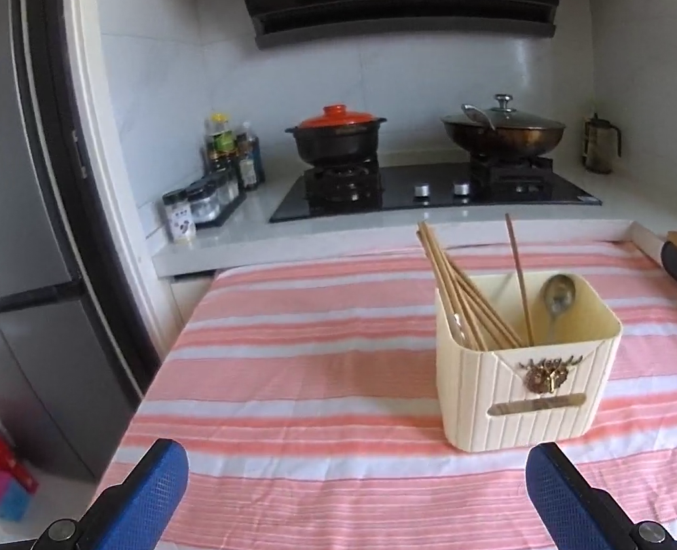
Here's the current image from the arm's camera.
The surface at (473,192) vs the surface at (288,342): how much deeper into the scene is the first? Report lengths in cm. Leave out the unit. 34.6
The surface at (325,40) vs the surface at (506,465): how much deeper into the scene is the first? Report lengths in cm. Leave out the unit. 79.2
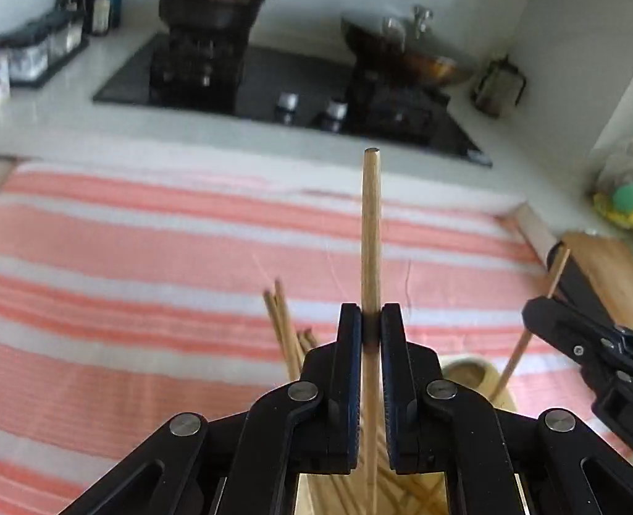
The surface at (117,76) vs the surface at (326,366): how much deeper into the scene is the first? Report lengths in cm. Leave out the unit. 47.4
